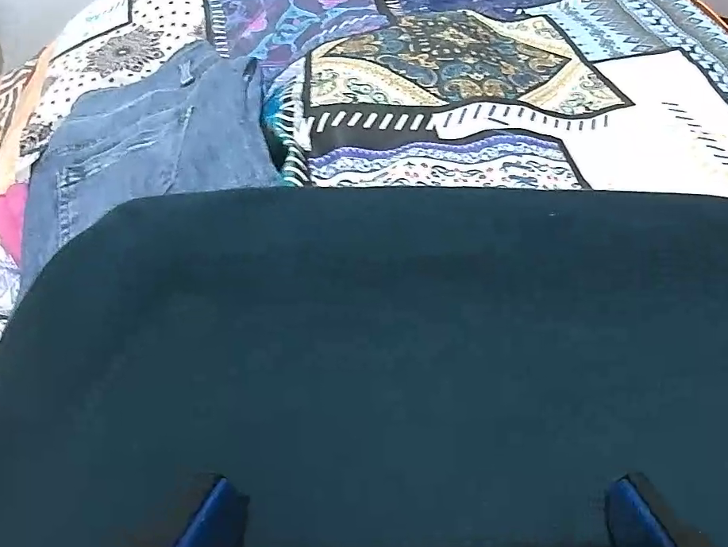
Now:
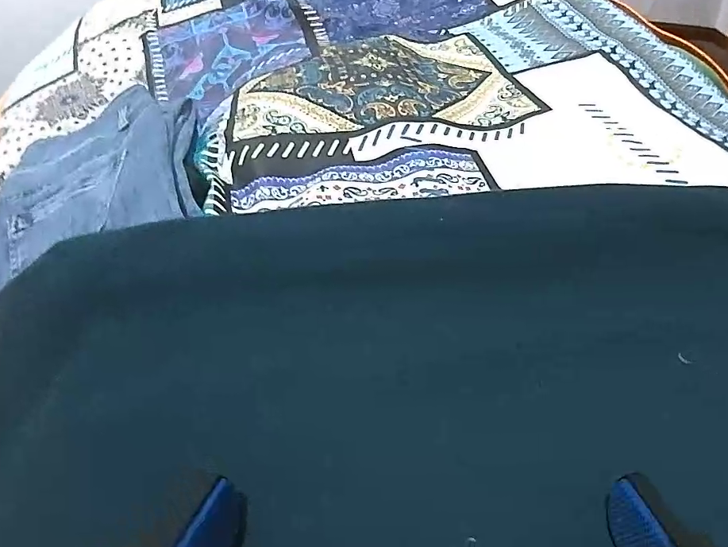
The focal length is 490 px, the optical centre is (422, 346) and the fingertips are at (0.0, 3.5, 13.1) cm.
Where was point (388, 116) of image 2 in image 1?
[474, 95]
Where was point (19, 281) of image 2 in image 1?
[77, 242]
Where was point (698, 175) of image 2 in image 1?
out of view
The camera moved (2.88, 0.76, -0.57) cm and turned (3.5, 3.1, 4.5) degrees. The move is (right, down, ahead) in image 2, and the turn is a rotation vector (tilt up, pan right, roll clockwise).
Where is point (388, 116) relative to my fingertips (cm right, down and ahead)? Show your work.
Same point in image 1: (474, 95)
Lens distortion: too large to triangulate
Depth ≈ 31.2 cm
Right of the camera ≈ -2.3 cm
Down from the camera ≈ -15.9 cm
Offset = (right, down, depth) − fingertips = (-2.3, -15.9, 31.2) − (0.0, 3.5, 13.1) = (-2.3, -19.4, 18.1) cm
Between the fingers? no
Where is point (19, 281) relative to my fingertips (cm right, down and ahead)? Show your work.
Same point in image 1: (77, 242)
Lens distortion: too large to triangulate
Depth ≈ 16.9 cm
Right of the camera ≈ -18.8 cm
Down from the camera ≈ -3.0 cm
Offset = (right, down, depth) − fingertips = (-18.8, -3.0, 16.9) − (0.0, 3.5, 13.1) = (-18.8, -6.5, 3.8) cm
Between the fingers? no
